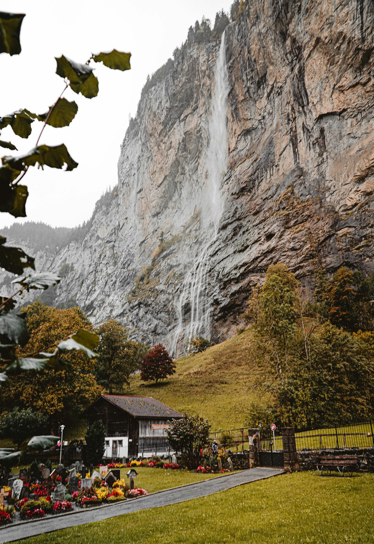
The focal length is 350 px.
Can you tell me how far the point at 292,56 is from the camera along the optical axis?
65188 millimetres

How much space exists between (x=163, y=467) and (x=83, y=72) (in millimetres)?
23578

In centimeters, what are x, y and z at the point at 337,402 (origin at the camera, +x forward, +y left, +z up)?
(2459, -1056, -913)

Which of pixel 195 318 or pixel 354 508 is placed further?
pixel 195 318

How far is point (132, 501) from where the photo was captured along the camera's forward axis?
12.6 m

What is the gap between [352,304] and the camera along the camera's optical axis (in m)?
38.8

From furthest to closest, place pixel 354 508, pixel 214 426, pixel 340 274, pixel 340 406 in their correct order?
1. pixel 340 274
2. pixel 214 426
3. pixel 340 406
4. pixel 354 508

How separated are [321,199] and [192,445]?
4659 centimetres

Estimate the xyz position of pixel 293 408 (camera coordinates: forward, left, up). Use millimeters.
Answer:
(24250, -7350, -9406)

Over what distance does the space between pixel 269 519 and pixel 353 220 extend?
49.7 m

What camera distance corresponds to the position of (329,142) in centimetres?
5684

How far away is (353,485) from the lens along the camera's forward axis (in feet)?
39.2

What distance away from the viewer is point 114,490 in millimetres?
13648

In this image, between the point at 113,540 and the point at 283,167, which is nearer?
the point at 113,540

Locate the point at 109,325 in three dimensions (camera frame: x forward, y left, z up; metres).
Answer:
(52.22, 11.56, -7.90)

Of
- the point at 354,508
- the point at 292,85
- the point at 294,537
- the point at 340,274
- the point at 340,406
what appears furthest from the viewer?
the point at 292,85

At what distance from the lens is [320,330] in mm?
35094

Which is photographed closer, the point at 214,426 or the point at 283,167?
the point at 214,426

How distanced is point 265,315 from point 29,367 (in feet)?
91.7

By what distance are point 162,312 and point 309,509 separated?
68526 millimetres

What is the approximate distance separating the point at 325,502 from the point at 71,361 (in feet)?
88.8

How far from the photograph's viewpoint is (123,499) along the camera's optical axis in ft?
44.1

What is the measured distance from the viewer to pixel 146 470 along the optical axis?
69.4 feet
